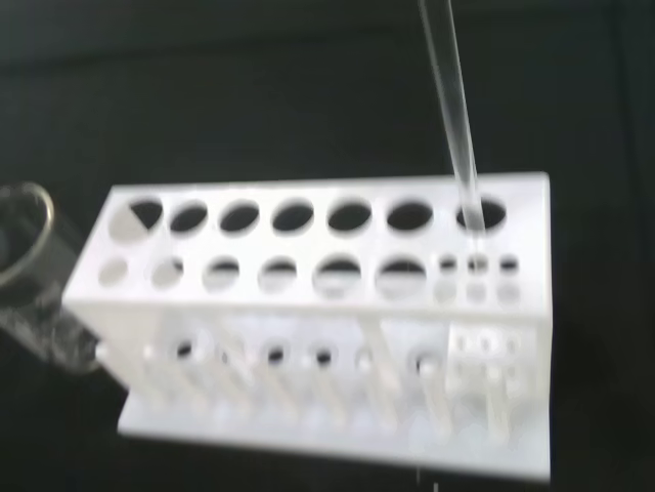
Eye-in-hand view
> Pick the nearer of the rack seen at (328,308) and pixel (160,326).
The rack seen at (328,308).
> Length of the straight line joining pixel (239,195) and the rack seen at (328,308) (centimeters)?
8.8 centimetres.
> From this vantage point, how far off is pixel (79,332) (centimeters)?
37.8 centimetres.
